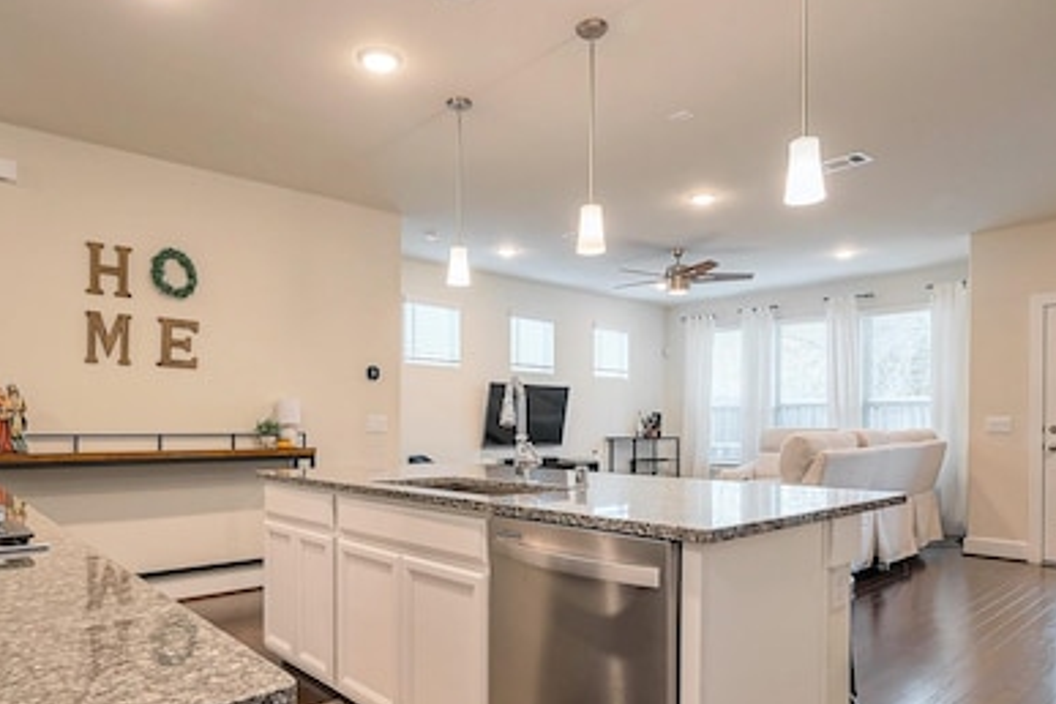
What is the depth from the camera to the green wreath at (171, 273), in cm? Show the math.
Opposite edges: (173, 246), (173, 299)
Real span across the view ~ 31.7 cm
Apparent span = 299 - 246 = 53 px
Focal length ~ 710 px
Distance = focal length * real span / apparent span = 710 * 31.7 / 53 = 424.7 cm
